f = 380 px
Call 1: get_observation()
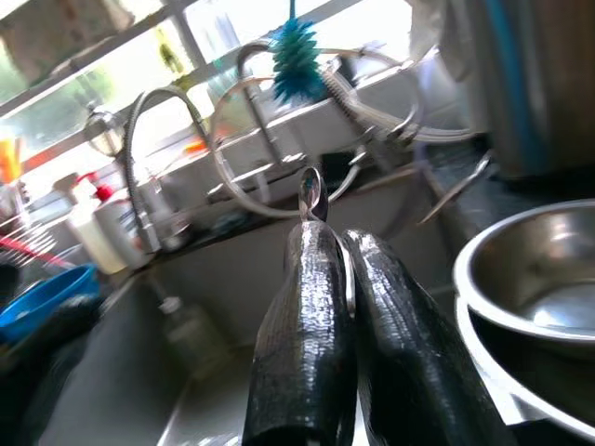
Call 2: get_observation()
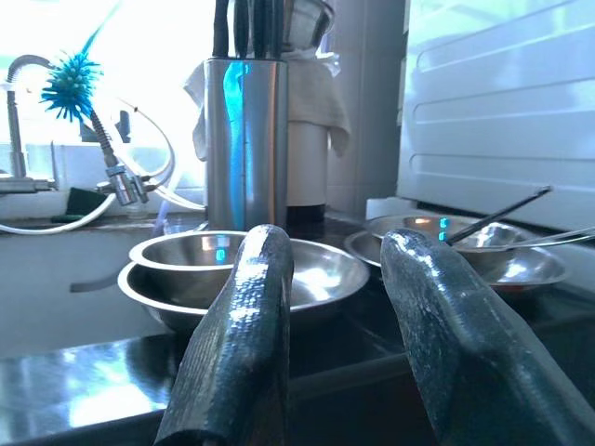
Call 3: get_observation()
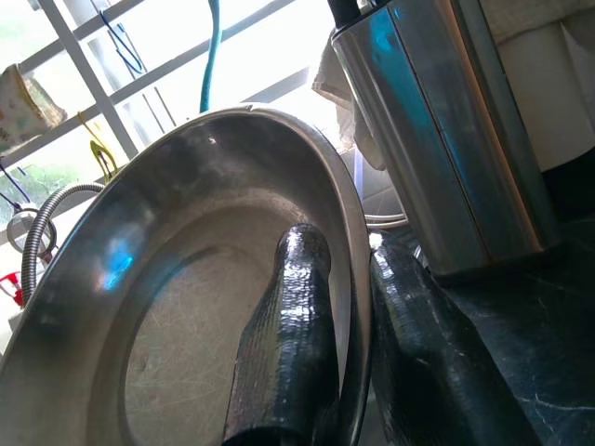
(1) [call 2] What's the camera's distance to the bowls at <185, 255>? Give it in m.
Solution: Approximately 0.337 m
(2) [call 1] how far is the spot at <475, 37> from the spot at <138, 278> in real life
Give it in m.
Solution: Approximately 0.640 m
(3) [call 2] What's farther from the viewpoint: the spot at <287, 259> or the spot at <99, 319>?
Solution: The spot at <99, 319>
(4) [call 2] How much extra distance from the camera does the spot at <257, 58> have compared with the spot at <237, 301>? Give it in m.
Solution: Approximately 0.415 m
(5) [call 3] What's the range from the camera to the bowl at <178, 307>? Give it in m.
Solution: Approximately 0.186 m
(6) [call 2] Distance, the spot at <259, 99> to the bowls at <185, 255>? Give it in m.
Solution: Approximately 0.241 m
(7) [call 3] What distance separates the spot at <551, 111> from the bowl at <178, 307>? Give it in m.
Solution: Approximately 0.399 m
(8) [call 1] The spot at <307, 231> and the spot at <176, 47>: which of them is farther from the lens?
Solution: The spot at <176, 47>
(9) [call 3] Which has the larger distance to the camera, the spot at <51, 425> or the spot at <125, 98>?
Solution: The spot at <125, 98>
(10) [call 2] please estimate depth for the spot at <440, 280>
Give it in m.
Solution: Approximately 0.070 m
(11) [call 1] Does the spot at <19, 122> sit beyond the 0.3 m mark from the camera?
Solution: Yes
